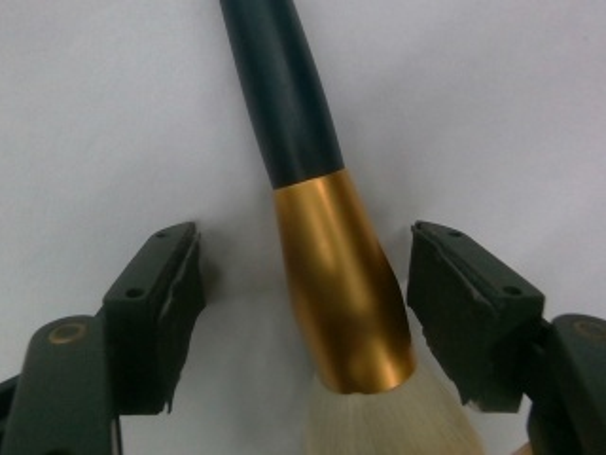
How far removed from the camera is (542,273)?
126 mm

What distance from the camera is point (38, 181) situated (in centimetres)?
9.3

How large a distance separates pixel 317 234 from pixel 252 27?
0.045 meters

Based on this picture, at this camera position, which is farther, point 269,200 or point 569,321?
point 269,200

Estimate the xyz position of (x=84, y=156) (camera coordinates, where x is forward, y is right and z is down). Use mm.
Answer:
(94, -53, -17)

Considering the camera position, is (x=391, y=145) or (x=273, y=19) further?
(x=391, y=145)

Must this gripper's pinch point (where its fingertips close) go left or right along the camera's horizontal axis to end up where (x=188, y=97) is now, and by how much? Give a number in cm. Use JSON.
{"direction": "left", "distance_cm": 2.7}

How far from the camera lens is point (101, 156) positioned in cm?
9.5

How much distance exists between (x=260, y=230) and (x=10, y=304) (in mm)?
66

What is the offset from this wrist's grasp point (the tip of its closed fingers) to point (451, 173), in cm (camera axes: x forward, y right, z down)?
(0.1, 4.1, -2.2)

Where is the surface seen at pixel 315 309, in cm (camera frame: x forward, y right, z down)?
(8.9, 0.2, 1.8)

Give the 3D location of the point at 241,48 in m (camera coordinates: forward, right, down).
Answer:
(0.087, -0.013, -0.038)

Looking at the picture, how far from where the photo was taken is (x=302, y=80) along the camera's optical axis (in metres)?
0.087

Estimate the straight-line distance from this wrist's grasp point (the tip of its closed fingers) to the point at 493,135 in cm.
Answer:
6.1

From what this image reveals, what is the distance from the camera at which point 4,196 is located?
9.2cm

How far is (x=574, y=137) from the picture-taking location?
0.120 meters

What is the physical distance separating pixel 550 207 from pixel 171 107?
0.352ft

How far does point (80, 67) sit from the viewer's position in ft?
0.297

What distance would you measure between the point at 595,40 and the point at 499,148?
0.122 feet

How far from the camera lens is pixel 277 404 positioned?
11.7cm

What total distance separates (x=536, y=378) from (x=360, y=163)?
6.2 centimetres

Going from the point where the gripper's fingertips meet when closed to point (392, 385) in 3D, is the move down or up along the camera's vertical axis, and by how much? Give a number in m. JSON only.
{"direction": "down", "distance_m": 0.026}

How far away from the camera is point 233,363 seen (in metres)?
0.112

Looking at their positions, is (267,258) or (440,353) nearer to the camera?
(440,353)
